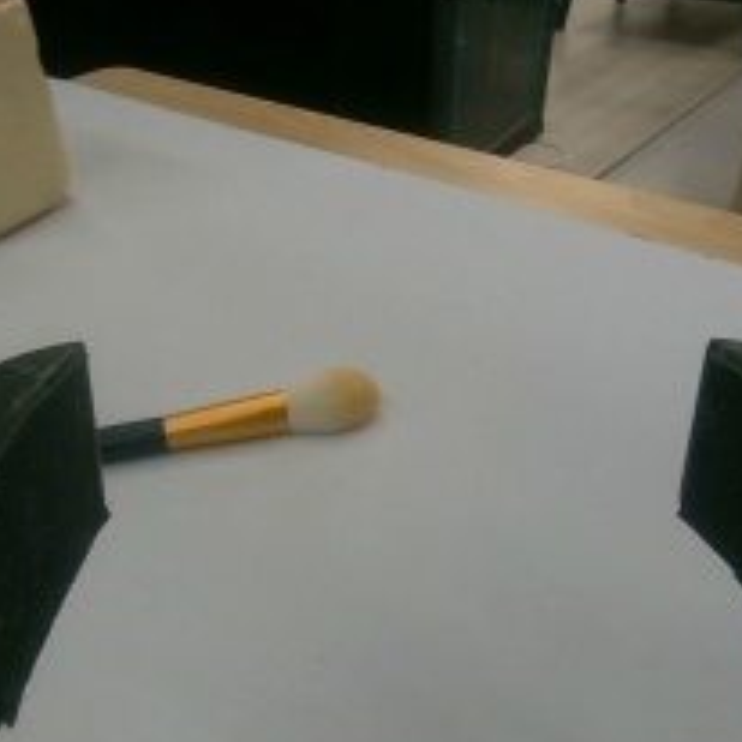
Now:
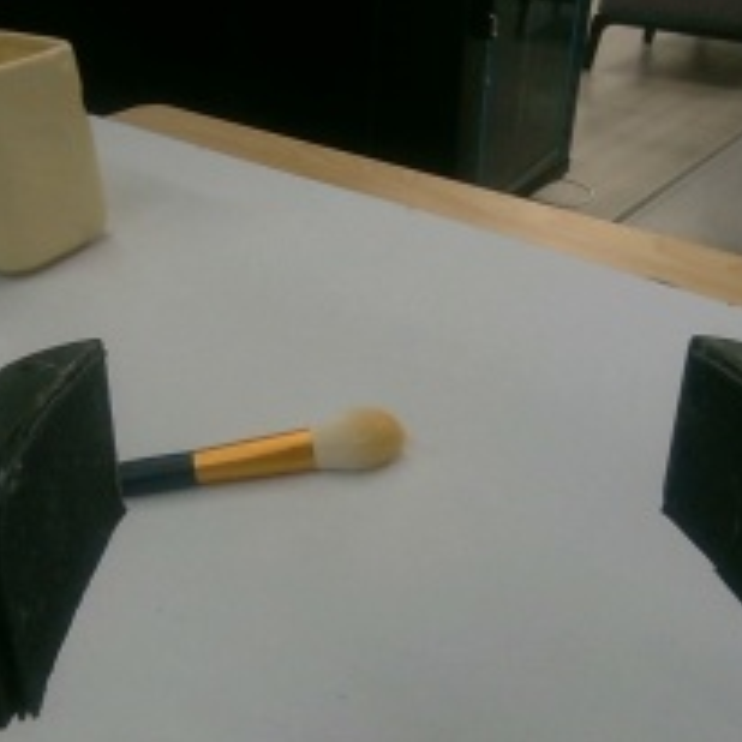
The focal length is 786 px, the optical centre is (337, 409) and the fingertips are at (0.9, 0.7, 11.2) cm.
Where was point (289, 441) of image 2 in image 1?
[263, 404]
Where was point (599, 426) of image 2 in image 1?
[582, 384]
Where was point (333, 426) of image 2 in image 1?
[307, 388]
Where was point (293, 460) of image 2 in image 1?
[267, 424]
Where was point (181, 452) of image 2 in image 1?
[149, 419]
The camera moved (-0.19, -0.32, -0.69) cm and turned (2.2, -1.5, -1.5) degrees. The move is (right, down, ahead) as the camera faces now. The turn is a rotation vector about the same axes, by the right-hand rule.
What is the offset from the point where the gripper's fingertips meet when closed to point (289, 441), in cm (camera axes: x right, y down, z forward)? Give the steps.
In image 1: (263, 404)
Lens distortion: small
Corrected for the turn = (263, 404) rotated by (-2.2, 1.5, 1.5) degrees = (283, 433)
Shift in y = 433 - 441 = -8 px, too small to triangulate
Estimated depth ≈ 30.0 cm
Right of the camera = (x - centre x) × depth / focal length = (289 - 337) × 30.0 / 786 = -1.8 cm
Down from the camera = (y - centre y) × depth / focal length = (441 - 409) × 30.0 / 786 = 1.2 cm
Offset = (right, down, depth) - fingertips = (-1.8, 1.2, 30.0) - (0.9, 0.7, 11.2) = (-2.7, 0.5, 18.8) cm
Between the fingers? no
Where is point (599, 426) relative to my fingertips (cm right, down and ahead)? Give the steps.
In image 1: (582, 384)
Lens distortion: small
Corrected for the turn = (582, 384) rotated by (-2.2, 1.5, 1.5) degrees = (605, 421)
Shift in x = 605 - 599 = 6 px, too small to triangulate
Estimated depth ≈ 31.8 cm
Right of the camera = (x - centre x) × depth / focal length = (599 - 337) × 31.8 / 786 = 10.6 cm
Down from the camera = (y - centre y) × depth / focal length = (426 - 409) × 31.8 / 786 = 0.7 cm
Offset = (right, down, depth) - fingertips = (10.6, 0.7, 31.8) - (0.9, 0.7, 11.2) = (9.7, 0.0, 20.6) cm
Between the fingers? no
